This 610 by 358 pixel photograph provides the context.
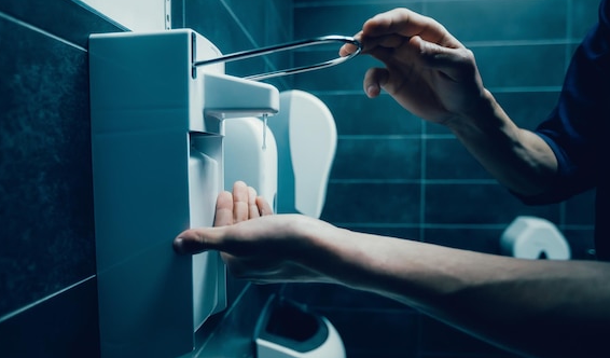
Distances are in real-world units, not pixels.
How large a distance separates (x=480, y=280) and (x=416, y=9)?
5.91 ft

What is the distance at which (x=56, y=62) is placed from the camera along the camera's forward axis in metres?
0.37

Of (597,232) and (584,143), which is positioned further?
(584,143)

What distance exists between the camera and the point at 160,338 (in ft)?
1.48

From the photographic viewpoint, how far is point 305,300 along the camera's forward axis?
83.3 inches

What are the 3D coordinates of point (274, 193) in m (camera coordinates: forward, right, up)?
(0.80, -0.06, -0.03)

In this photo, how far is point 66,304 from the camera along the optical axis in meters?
0.40

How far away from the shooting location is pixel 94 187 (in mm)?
435

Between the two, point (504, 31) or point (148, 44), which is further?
point (504, 31)

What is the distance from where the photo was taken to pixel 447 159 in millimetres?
2021

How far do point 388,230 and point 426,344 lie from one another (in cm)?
62

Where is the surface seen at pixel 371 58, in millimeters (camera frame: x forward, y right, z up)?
(2024, 330, 600)

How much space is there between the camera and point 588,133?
90 centimetres

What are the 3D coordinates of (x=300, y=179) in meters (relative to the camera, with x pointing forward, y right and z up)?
(1.11, -0.01, 0.00)

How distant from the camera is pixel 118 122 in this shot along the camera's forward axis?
0.43 meters

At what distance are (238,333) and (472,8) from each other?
1822 mm

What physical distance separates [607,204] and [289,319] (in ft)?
3.51

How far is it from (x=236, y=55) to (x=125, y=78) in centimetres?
12

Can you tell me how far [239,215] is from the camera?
1.80ft

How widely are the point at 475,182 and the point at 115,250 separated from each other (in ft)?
6.20

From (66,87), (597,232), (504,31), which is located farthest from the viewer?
(504,31)

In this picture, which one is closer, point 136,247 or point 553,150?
point 136,247

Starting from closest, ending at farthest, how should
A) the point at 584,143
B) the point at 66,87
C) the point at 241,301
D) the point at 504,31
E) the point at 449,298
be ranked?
1. the point at 66,87
2. the point at 449,298
3. the point at 584,143
4. the point at 241,301
5. the point at 504,31
